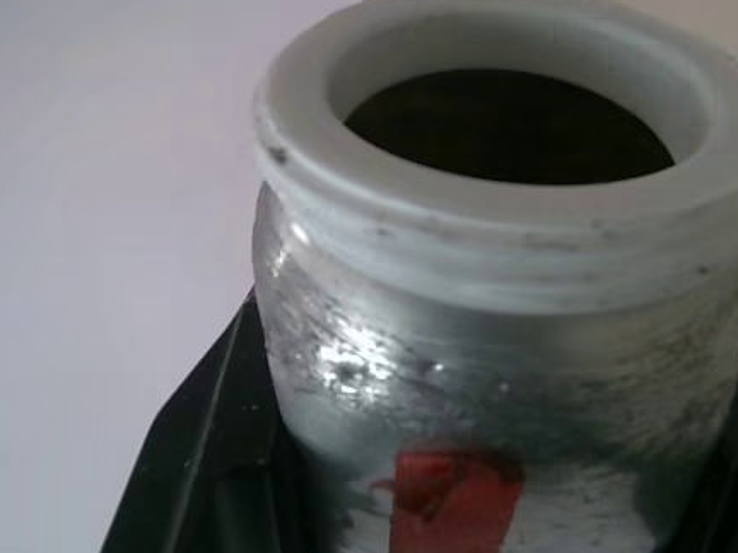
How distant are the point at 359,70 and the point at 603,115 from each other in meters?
0.02

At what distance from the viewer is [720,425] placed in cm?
6.2

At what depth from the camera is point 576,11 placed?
0.06 m

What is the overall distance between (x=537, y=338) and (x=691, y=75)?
27 millimetres

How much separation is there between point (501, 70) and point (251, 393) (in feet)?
0.13

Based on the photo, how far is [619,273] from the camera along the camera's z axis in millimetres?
49

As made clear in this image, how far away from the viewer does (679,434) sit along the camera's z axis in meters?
0.06

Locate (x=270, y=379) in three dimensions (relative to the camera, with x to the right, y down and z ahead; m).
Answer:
(-0.010, 0.010, 0.069)

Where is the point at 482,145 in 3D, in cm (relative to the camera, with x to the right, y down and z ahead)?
(1.2, -1.4, 6.9)

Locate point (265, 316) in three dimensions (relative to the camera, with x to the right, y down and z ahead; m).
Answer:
(-0.009, 0.004, 0.061)

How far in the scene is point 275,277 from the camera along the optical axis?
0.06 metres

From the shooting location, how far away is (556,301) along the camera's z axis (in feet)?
0.16

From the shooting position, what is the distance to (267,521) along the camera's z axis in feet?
0.21

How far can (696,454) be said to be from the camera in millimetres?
61

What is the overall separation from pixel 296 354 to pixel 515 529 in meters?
0.03

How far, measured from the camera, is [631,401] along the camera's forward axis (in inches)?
2.14
